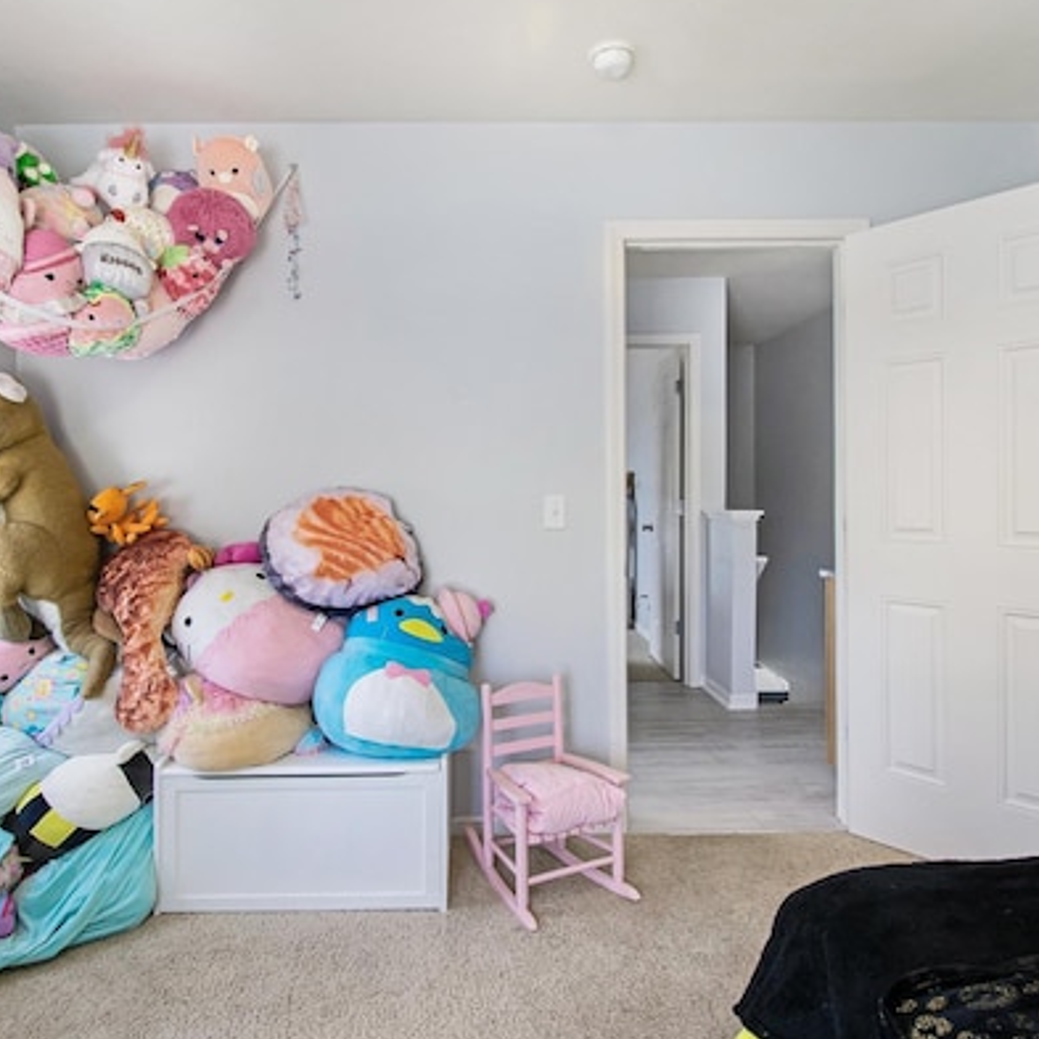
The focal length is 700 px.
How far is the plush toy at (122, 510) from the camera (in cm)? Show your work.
Edges: (93, 533), (158, 500)
Physical span ~ 22.7 cm
Span in the image = sqrt((158 - 93)**2 + (533 - 500)**2) = 73 px
Distance from the camera = focal length * physical span / span in the image = 700 * 22.7 / 73 = 217.7 cm
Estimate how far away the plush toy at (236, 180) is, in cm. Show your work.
Edges: (253, 138), (253, 219)
Physical span ~ 24.9 cm
Span in the image = 219 - 138 = 81 px
Distance from the camera = focal length * physical span / span in the image = 700 * 24.9 / 81 = 215.2 cm
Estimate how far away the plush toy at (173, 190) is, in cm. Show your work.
Edges: (150, 185), (197, 185)
Physical span ~ 14.2 cm
Span in the image = 197 - 150 = 47 px
Distance from the camera = focal length * physical span / span in the image = 700 * 14.2 / 47 = 211.5 cm
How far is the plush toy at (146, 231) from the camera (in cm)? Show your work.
Edges: (116, 208), (174, 267)
Physical span ~ 24.1 cm
Span in the image = sqrt((174 - 116)**2 + (267 - 208)**2) = 83 px
Distance from the camera = focal length * physical span / span in the image = 700 * 24.1 / 83 = 203.3 cm
